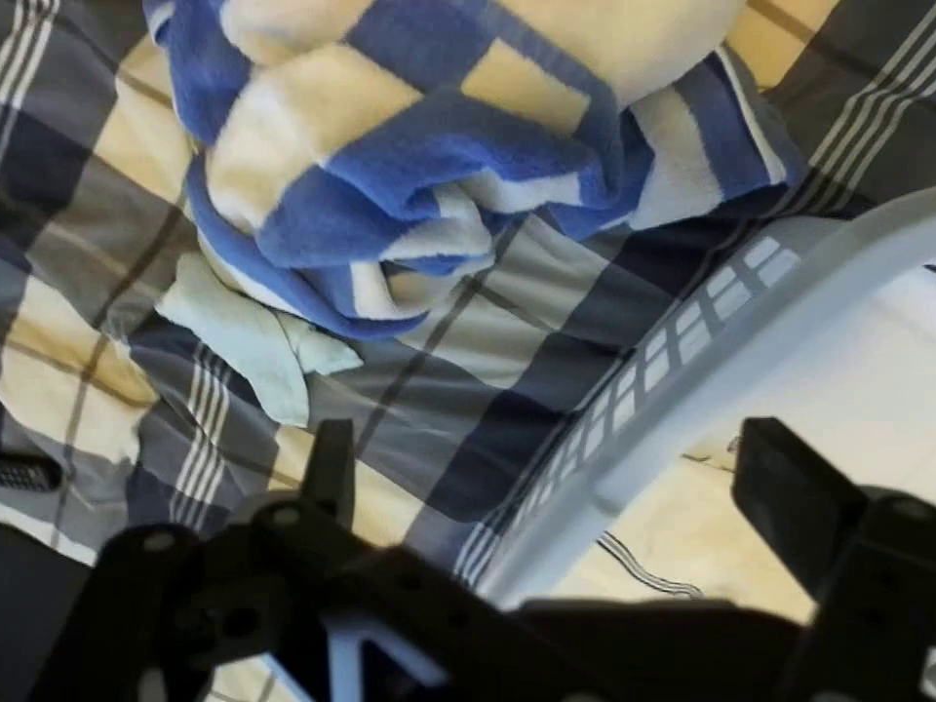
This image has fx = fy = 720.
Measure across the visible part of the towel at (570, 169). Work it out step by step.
Real span ~ 39.3 cm
Edge pixels: (189, 169), (796, 169)
Apparent span = 796 - 189 = 607 px
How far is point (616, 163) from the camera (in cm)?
42.8
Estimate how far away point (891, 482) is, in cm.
59.2
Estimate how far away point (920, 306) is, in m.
0.533
